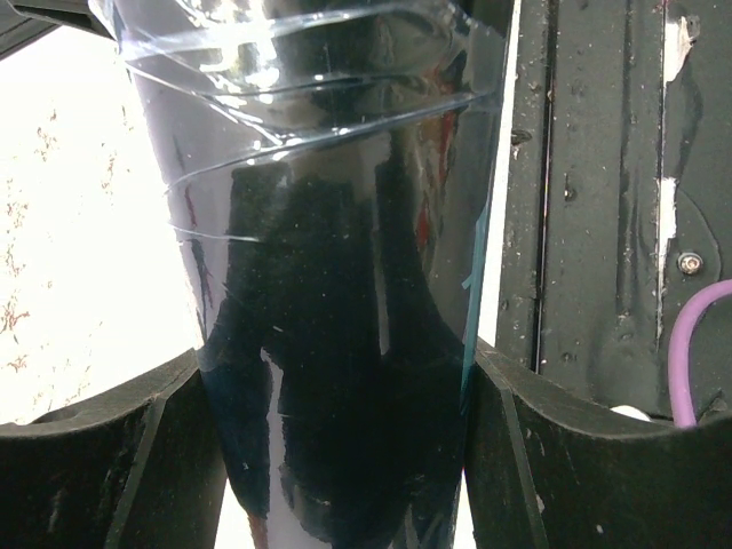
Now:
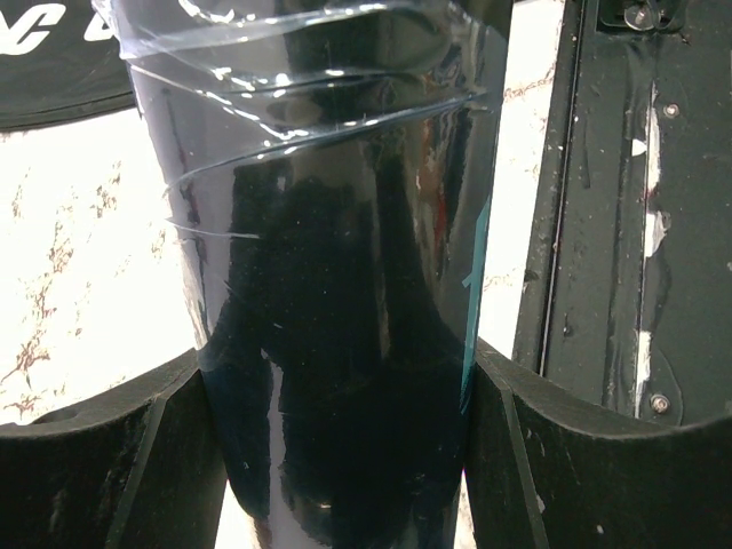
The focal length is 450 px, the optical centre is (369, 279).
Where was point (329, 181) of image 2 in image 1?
moved
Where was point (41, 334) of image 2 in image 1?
[17, 292]
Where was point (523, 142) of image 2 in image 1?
out of view
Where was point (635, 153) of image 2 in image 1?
out of view
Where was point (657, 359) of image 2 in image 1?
[685, 210]
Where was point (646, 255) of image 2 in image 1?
[667, 81]
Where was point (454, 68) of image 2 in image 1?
moved
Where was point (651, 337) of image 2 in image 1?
[676, 184]
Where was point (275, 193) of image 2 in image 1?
moved
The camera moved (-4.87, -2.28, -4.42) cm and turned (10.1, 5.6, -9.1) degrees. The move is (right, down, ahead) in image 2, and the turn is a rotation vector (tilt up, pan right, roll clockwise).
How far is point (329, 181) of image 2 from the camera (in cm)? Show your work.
Same point in image 1: it moved, so can't triangulate
Estimated depth ≈ 7.1 cm
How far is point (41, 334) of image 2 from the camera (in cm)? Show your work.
Same point in image 1: (17, 292)
Lens distortion: small
Corrected for the turn = (17, 292) rotated by (-10.1, -5.6, 9.1) degrees = (-68, 311)
Shift in x = -68 - 41 = -109 px
Pixels from centre = -68 - 369 = -437 px
Depth = (focal length * move right - pixels from centre * move ahead) / shift = (450 * (-4.87) - (-437) * (-4.42)) / (-109) = (-2191.5 - 1931.54) / (-109) = -4123.04 / (-109) = 37.8 cm
